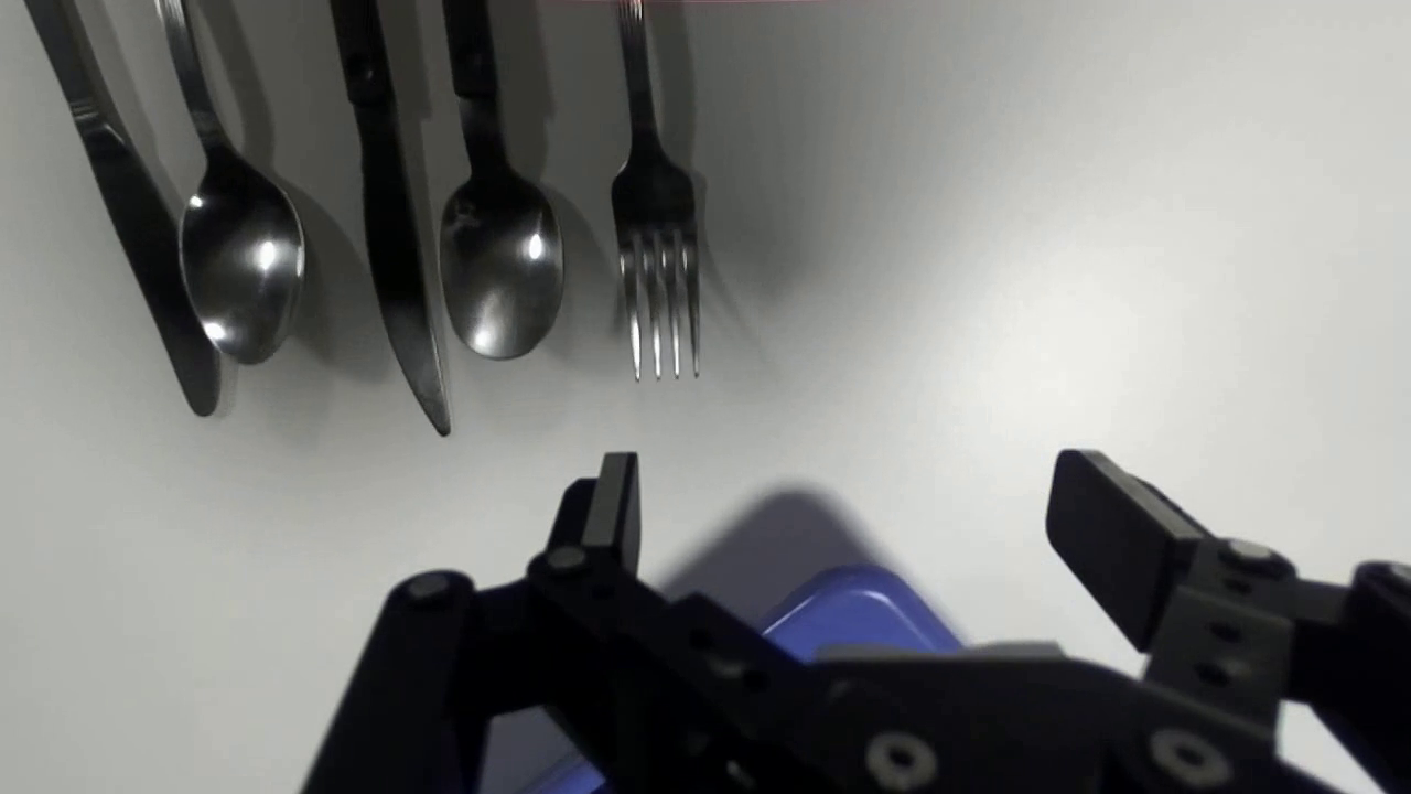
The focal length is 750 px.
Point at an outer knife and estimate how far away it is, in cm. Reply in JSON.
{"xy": [142, 254], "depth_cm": 24.7}
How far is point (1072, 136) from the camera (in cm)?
23.3
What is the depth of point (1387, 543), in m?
0.27
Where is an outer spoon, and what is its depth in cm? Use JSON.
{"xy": [243, 259], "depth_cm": 23.3}
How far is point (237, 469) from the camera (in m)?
0.27
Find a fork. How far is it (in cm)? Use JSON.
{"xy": [654, 205], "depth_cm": 24.0}
